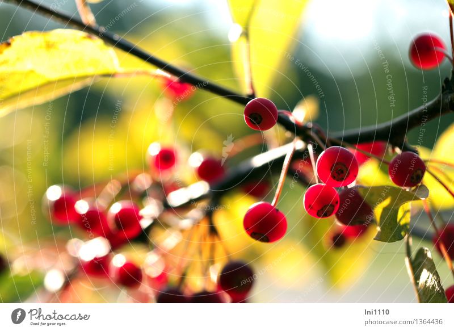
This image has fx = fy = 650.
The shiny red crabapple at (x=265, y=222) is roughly 11 millimeters across.
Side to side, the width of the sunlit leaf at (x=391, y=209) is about 14 millimeters.
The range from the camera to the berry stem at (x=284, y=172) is 159 millimeters.
